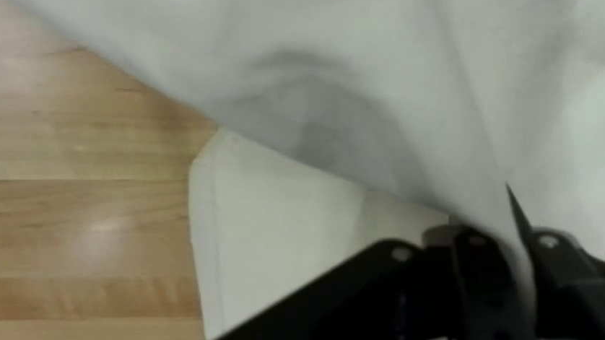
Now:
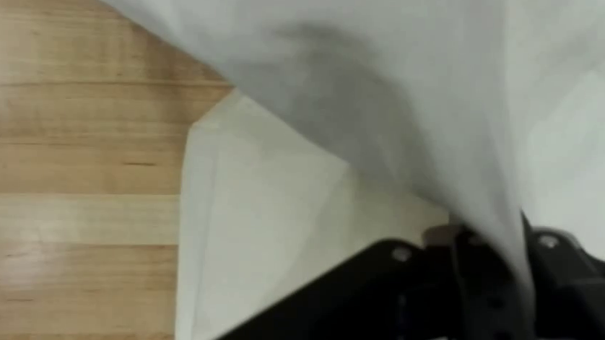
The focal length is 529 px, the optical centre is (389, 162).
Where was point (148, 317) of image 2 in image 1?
hidden
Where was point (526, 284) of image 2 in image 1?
on the gripper
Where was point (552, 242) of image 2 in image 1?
on the gripper
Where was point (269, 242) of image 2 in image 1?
out of view
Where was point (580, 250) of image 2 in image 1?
on the gripper
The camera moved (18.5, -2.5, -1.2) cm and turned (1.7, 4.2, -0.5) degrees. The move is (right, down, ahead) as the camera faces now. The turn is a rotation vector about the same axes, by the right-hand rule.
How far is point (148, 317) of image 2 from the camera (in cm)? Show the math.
Match in image 1: hidden, so can't triangulate
Depth by eye ≈ 25.7 cm
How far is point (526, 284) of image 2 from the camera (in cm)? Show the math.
Match in image 1: it moves with the camera, so can't triangulate
Depth by eye ≈ 12.1 cm
